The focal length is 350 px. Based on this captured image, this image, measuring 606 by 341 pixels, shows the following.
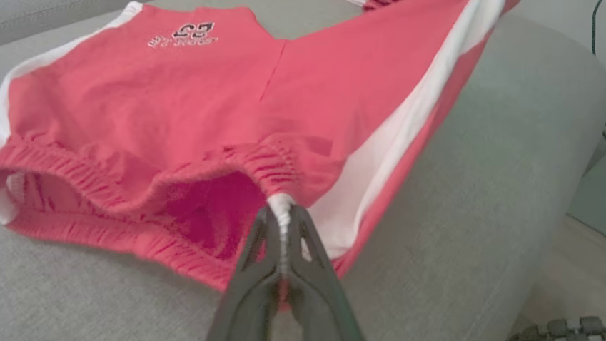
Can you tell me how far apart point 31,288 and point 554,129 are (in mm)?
436

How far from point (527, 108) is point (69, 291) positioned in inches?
16.16

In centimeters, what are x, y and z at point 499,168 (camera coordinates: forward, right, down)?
(29.0, 15.8, -0.2)

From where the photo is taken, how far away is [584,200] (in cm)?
78.8

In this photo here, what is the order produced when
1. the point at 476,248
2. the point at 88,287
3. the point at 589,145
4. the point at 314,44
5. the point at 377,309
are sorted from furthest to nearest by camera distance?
1. the point at 589,145
2. the point at 314,44
3. the point at 476,248
4. the point at 377,309
5. the point at 88,287

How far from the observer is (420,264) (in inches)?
8.48

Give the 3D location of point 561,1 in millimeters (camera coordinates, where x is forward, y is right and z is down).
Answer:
(775, 554, -363)

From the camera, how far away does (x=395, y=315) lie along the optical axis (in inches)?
7.55

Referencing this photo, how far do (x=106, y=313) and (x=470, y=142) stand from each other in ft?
0.94

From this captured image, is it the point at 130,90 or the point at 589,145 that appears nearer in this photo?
the point at 130,90

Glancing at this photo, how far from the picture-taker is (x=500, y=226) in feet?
0.83

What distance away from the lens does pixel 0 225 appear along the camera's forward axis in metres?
0.18

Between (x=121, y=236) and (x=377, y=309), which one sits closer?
(x=121, y=236)

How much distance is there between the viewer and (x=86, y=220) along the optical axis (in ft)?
0.57

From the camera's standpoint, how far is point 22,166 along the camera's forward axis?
0.15 m

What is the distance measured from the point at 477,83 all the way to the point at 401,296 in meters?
0.26

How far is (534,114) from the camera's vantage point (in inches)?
14.01

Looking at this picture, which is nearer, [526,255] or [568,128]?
[526,255]

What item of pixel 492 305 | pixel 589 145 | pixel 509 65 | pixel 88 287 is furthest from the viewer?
pixel 509 65

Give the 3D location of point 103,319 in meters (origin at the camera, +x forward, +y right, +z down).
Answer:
(0.157, -0.095, 0.072)

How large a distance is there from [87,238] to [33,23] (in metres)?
0.45

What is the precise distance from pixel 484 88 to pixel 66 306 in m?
0.39

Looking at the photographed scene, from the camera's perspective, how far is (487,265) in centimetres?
23.0
